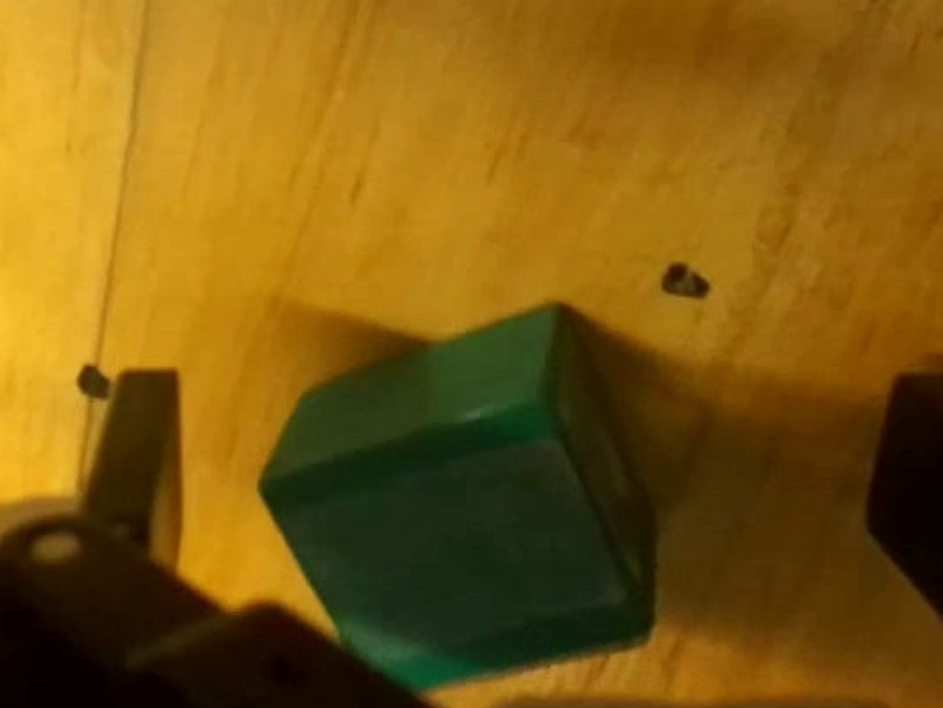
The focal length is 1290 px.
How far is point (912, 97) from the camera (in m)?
0.153
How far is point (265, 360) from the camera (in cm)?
19.1
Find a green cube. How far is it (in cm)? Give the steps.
Location: (458, 498)
Opposite edges: (304, 571), (626, 461)
Span in the image = sqrt((626 - 304)**2 + (571 - 461)**2) = 340 px
Physical span ~ 4.4 cm
Depth = focal length * physical span / span in the image = 1290 * 4.4 / 340 = 16.7 cm
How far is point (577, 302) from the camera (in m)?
0.174
